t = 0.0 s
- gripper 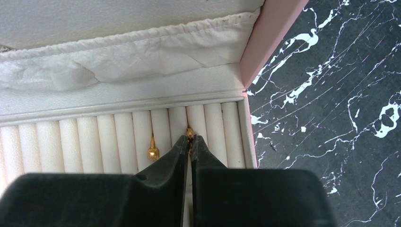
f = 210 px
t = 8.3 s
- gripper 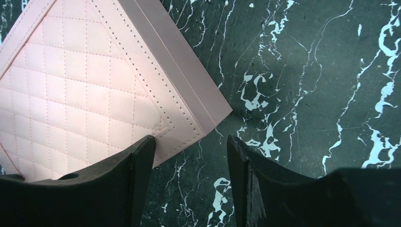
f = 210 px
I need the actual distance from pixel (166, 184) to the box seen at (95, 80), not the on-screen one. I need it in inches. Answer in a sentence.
They're about 7.2in apart.
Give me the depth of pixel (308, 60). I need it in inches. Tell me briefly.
Looks like 8.0in.
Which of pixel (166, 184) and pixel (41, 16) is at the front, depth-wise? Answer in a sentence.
I'd say pixel (41, 16).
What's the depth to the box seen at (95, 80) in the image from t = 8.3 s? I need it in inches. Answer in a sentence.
It's roughly 6.3in from the lens.
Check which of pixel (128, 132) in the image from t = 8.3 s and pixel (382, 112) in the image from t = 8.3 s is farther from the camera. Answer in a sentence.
My answer is pixel (382, 112) in the image from t = 8.3 s.
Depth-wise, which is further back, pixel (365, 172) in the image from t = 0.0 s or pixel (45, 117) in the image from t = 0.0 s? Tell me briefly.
Probably pixel (365, 172) in the image from t = 0.0 s.
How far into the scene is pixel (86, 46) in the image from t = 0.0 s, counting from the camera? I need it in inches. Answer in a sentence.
I'd say 3.8in.
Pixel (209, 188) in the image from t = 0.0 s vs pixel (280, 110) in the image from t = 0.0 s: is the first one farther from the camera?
Nope
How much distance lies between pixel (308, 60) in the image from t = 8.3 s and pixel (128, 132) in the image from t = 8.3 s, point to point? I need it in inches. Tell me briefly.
7.2in or so.
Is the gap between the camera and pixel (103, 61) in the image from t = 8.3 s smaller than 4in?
Nope
